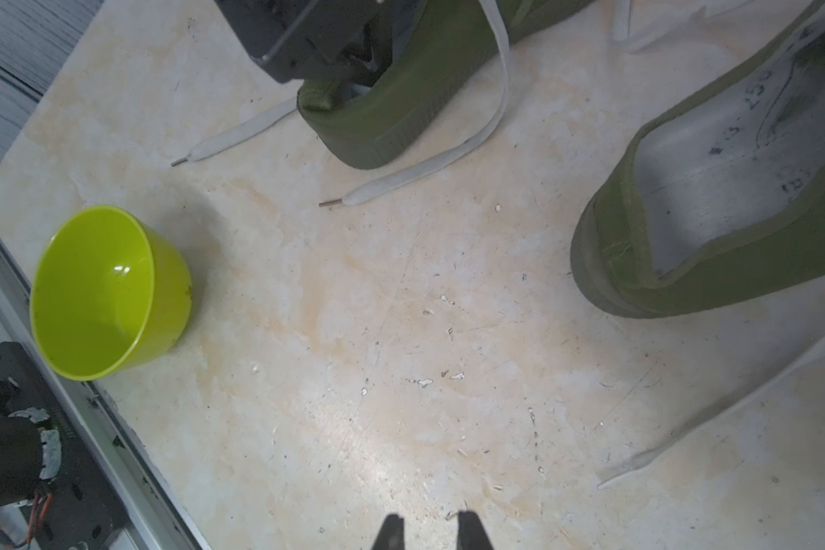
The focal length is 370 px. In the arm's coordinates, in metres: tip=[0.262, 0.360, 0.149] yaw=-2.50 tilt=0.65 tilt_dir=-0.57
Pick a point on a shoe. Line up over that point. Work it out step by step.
Shoe: pixel (798, 171)
Going straight down, the gripper lands at: (492, 427)
Error right in the picture ≈ 0.156 m
Error up in the picture ≈ 0.125 m
Picture right, in the arm's axes = (cos(yaw), sin(yaw)) = (cos(-2.50), sin(-2.50)) = (-0.801, -0.598)
Picture up, in the arm's axes = (-sin(yaw), cos(yaw)) = (0.598, -0.801)
Move = error right × picture right + error up × picture up = 0.156 × (-0.801, -0.598) + 0.125 × (0.598, -0.801) = (-0.050, -0.193) m
Goal = tip + move = (0.262, 0.360) + (-0.050, -0.193) = (0.212, 0.167) m
Distance to move = √((-0.050)² + (-0.193)²) = 0.199 m
Already lined up (within 0.02 m)? 0.199 ≥ 0.02, so no
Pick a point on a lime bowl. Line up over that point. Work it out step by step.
Lime bowl: pixel (110, 301)
Going straight down, the gripper lands at: (492, 427)
Error right in the picture ≈ -0.299 m
Error up in the picture ≈ 0.078 m
Picture right, in the arm's axes = (cos(yaw), sin(yaw)) = (cos(-2.50), sin(-2.50)) = (-0.801, -0.598)
Picture up, in the arm's axes = (-sin(yaw), cos(yaw)) = (0.598, -0.801)
Move = error right × picture right + error up × picture up = -0.299 × (-0.801, -0.598) + 0.078 × (0.598, -0.801) = (0.286, 0.116) m
Goal = tip + move = (0.262, 0.360) + (0.286, 0.116) = (0.548, 0.476) m
Distance to move = √(0.286² + 0.116²) = 0.309 m
Already lined up (within 0.02 m)? 0.309 ≥ 0.02, so no
